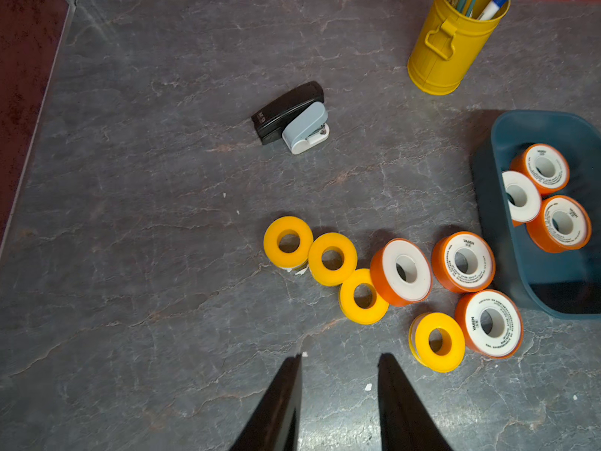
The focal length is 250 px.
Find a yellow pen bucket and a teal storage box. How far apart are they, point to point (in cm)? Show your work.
Yellow pen bucket: pixel (453, 38), depth ≈ 32.0 cm
Teal storage box: pixel (595, 280), depth ≈ 33.4 cm
Gap across the image ≈ 35.0 cm
Depth gap = 33.4 − 32.0 = 1.4 cm
Straight-line distance = √(gap across the image² + depth gap²) = √(35.0² + 1.4²) = 35.0 cm
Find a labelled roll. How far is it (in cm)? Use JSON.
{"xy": [498, 343], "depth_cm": 29.1}
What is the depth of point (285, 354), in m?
0.287
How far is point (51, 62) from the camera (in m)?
0.411
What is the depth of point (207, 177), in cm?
33.4
